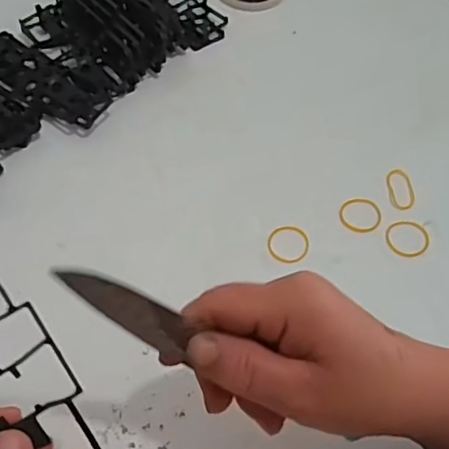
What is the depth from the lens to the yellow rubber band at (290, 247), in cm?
39.8
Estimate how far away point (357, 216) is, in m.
0.409
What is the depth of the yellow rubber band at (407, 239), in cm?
40.3
